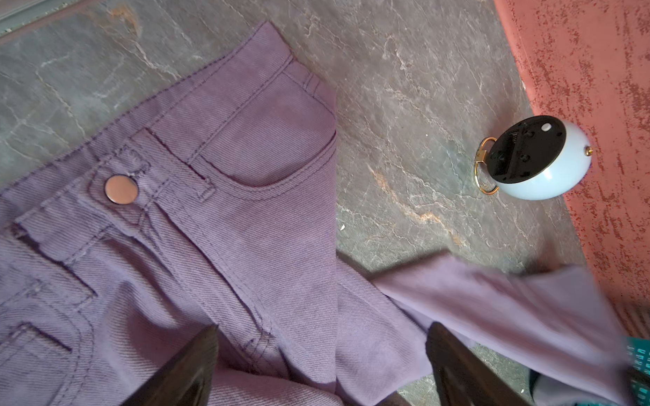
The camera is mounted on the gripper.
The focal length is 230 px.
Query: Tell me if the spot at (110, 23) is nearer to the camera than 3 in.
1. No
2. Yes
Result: 1
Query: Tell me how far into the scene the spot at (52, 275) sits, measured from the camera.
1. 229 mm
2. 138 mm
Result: 2
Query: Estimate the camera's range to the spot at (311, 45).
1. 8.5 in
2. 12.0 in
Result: 1
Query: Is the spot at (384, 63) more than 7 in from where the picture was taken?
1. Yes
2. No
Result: 1
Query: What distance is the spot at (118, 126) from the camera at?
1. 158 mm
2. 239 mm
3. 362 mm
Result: 1
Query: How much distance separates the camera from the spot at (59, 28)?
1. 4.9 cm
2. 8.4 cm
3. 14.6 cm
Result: 3
